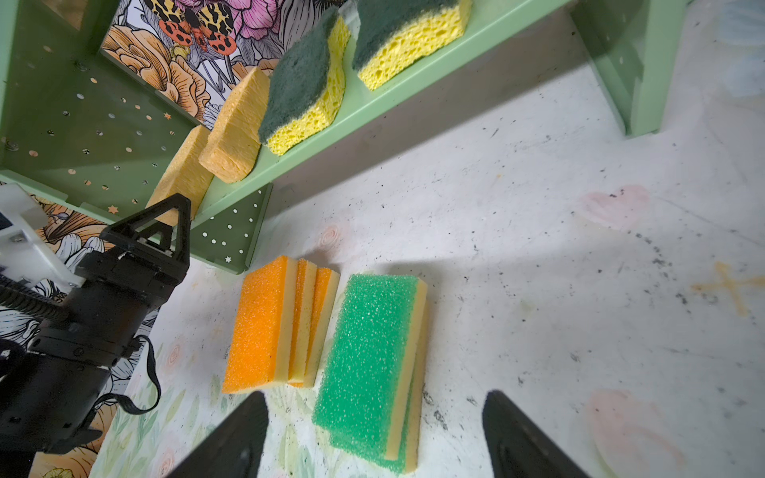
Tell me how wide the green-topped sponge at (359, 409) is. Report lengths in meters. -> 0.069 m.
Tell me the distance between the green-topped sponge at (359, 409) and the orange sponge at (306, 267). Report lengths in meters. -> 0.152 m.
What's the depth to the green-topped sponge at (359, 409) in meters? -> 0.186 m.
